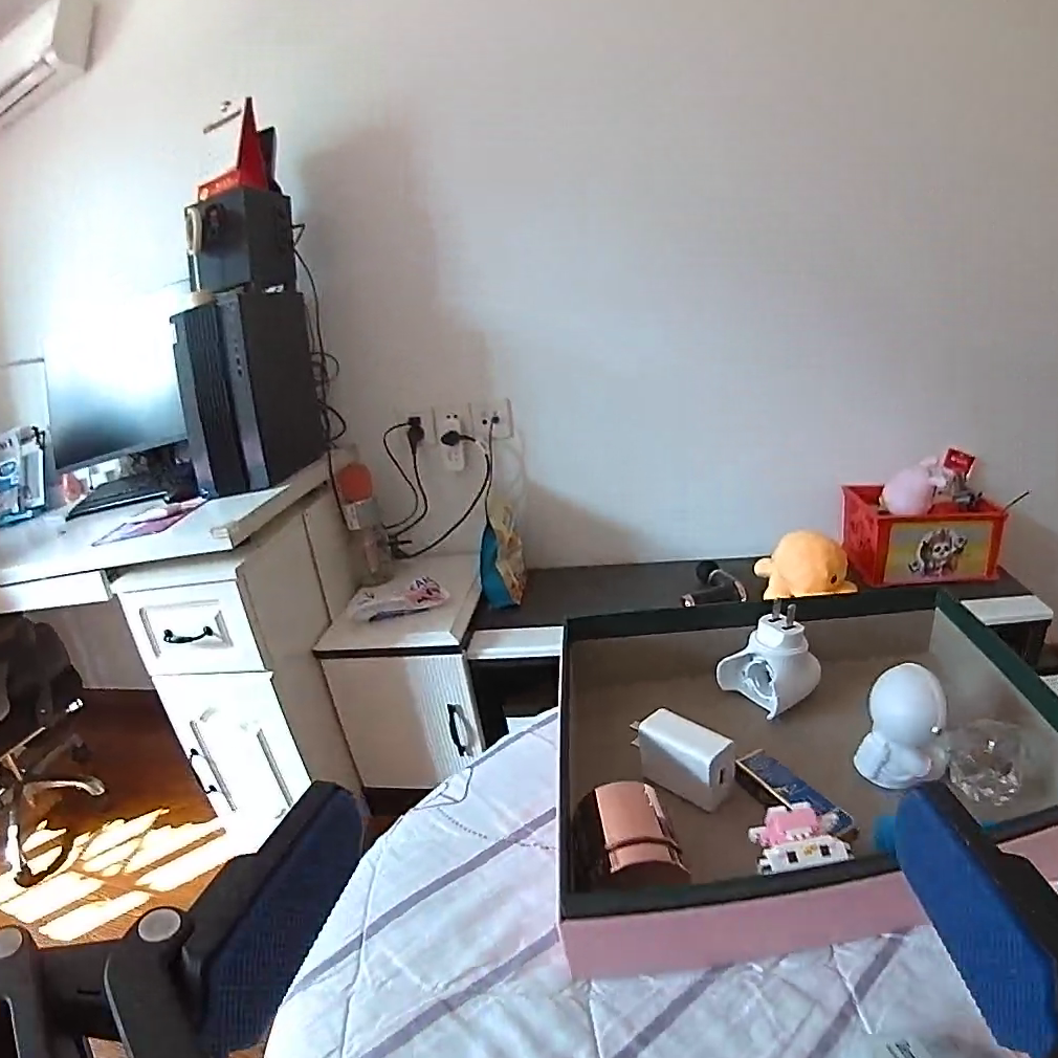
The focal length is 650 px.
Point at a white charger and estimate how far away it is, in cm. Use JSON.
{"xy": [686, 757], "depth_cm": 32.7}
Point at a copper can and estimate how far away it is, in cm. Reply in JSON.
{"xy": [629, 839], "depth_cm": 26.6}
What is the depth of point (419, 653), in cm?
112.0
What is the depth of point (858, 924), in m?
0.246
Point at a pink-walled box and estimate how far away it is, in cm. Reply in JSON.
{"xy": [744, 933], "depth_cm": 24.0}
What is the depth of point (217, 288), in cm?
92.1
